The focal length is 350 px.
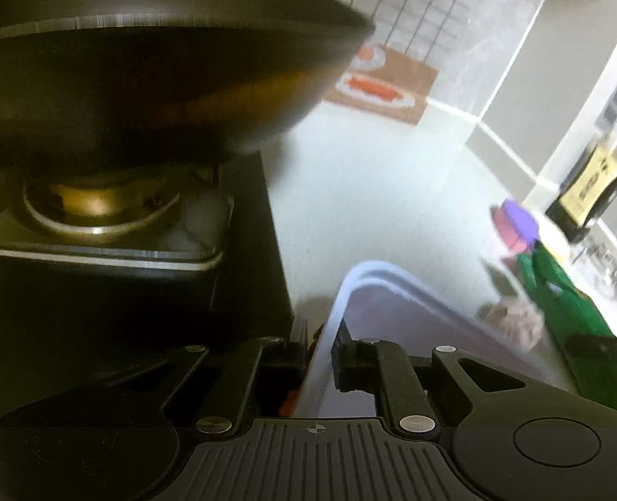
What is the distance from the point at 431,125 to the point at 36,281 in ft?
2.128

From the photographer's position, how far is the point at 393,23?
0.453 m

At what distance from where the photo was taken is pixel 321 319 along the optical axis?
236 millimetres

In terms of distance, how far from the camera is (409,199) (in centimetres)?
39.2

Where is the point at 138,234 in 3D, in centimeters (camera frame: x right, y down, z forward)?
(-11.8, -1.0, 22.0)

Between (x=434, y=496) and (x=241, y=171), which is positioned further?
(x=241, y=171)

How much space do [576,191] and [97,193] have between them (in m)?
0.689

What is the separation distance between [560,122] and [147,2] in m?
0.622

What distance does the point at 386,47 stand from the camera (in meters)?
0.484

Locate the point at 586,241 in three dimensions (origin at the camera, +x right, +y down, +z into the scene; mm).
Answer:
(529, -13, 501)

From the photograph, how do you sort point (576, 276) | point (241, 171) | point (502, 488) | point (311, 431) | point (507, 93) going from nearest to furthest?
1. point (502, 488)
2. point (311, 431)
3. point (241, 171)
4. point (576, 276)
5. point (507, 93)

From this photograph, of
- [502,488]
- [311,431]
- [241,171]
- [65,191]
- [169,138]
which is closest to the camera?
[502,488]

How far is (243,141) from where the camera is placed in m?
0.151

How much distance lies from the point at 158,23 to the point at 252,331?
17.3cm

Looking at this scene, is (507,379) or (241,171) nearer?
(507,379)

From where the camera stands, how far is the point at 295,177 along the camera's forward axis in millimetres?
346

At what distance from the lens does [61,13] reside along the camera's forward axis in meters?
0.205

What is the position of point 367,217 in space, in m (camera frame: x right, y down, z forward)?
(0.058, -0.033, 0.339)

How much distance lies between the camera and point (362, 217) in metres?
0.336

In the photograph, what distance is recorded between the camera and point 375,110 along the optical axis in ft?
1.822

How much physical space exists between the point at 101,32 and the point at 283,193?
10.00 inches

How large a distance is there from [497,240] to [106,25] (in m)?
0.453

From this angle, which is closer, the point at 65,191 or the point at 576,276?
the point at 65,191
